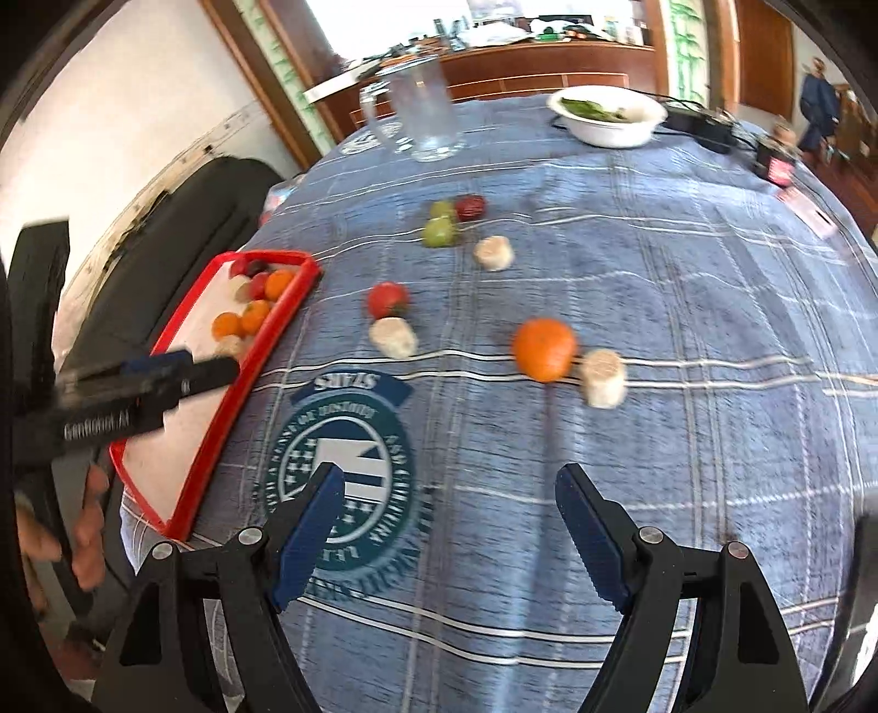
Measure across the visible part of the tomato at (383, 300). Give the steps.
Actual size ~ 3.2 cm
Endpoints: (366, 303), (409, 296)
Apparent size = sqrt((409 - 366)**2 + (303 - 296)**2) = 44 px
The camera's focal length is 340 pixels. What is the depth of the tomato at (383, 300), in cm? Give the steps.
Depth = focal length * actual size / apparent size = 340 * 3.2 / 44 = 24.7 cm
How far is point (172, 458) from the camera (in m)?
0.25
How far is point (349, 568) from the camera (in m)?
0.17
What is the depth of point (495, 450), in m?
0.18
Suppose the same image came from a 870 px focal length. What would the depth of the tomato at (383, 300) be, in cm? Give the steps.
Depth = focal length * actual size / apparent size = 870 * 3.2 / 44 = 63.3 cm
